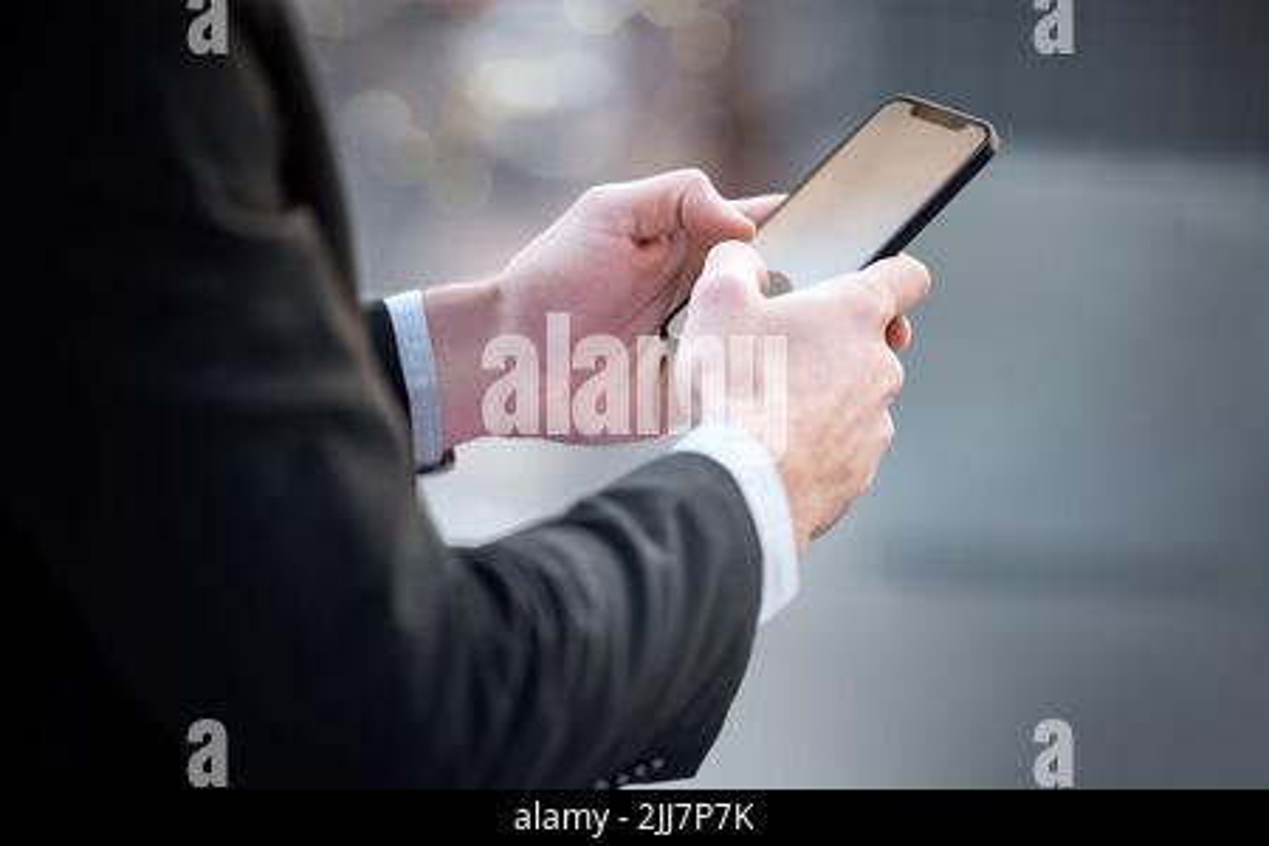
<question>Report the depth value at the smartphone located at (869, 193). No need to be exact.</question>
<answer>About 102cm.</answer>
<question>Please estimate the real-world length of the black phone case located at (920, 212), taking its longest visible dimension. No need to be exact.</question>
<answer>About 15cm.</answer>
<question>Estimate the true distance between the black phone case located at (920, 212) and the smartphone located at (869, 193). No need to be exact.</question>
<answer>About 4cm.</answer>
